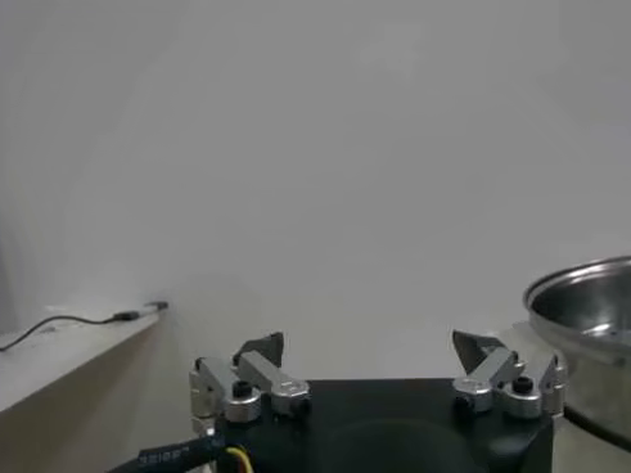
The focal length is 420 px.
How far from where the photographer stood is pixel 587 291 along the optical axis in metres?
0.427

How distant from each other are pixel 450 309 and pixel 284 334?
277 mm

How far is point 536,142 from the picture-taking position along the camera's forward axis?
62.5cm

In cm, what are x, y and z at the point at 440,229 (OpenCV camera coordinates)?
(19.8, -1.1, 65.9)

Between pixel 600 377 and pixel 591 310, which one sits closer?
pixel 600 377

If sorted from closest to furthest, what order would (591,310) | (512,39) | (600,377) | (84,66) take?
(600,377), (591,310), (512,39), (84,66)

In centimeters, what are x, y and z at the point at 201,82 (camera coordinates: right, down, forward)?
(-17.9, -24.1, 68.0)

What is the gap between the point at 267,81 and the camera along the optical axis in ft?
2.186

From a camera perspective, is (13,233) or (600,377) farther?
(13,233)

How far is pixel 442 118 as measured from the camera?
2.096 feet

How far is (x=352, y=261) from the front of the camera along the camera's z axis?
26.86 inches

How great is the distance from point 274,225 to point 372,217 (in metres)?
0.158

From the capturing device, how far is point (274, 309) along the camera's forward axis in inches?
27.82

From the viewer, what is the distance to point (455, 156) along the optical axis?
25.32 inches

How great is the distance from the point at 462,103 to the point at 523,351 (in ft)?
1.420

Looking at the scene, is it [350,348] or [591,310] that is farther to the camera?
[350,348]

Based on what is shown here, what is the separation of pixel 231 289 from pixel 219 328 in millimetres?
71

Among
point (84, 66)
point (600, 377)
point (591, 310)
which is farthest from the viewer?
point (84, 66)

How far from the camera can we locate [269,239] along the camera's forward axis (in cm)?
69.5

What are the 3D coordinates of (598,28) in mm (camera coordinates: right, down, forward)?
(421, -309, 595)

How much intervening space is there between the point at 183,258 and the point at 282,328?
20.0cm

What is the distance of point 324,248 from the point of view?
26.98 inches

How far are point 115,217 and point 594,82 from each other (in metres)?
0.787
